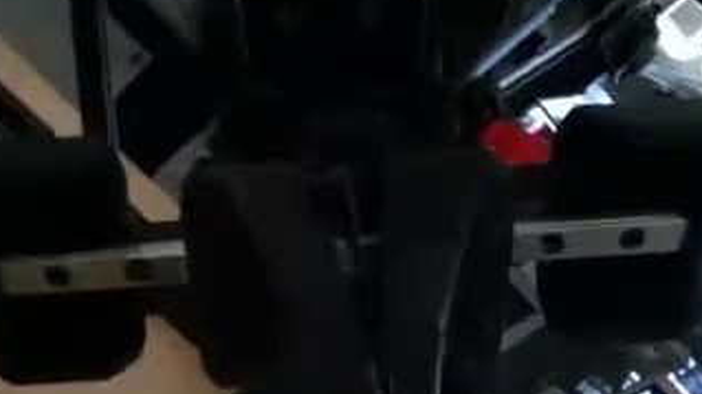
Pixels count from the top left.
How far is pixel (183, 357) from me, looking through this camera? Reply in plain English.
As far as I can tell, pixel (183, 357) is 56.1 centimeters from the camera.

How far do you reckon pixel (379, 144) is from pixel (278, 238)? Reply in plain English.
Pixel (379, 144) and pixel (278, 238) sit about 4.6 centimeters from each other.

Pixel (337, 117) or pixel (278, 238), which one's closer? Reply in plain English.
Of pixel (278, 238) and pixel (337, 117), the lower depth value goes to pixel (278, 238).

